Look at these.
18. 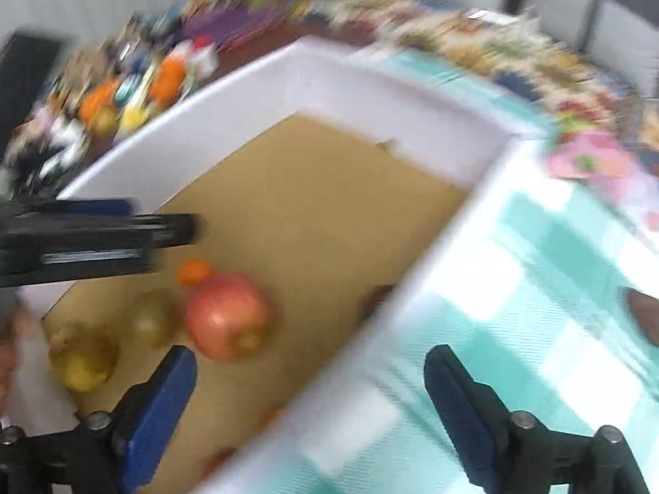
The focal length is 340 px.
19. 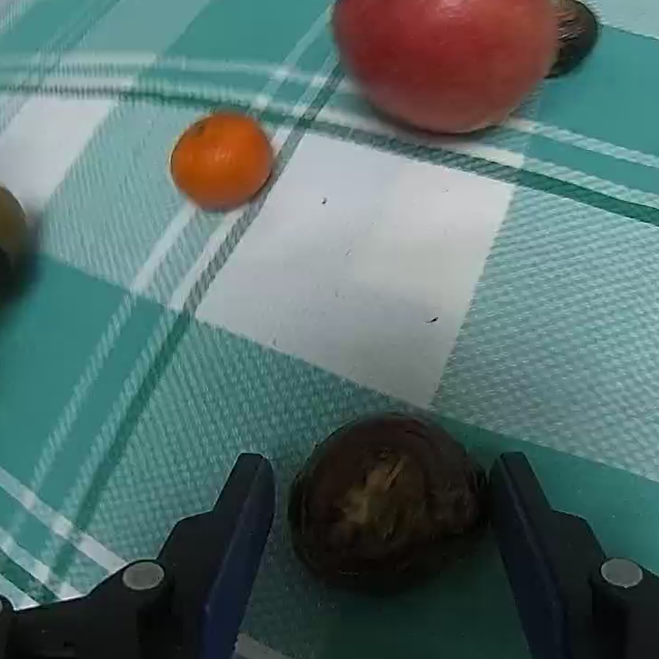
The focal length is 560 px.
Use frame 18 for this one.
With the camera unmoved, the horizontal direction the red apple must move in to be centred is right.
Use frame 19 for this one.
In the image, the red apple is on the right.
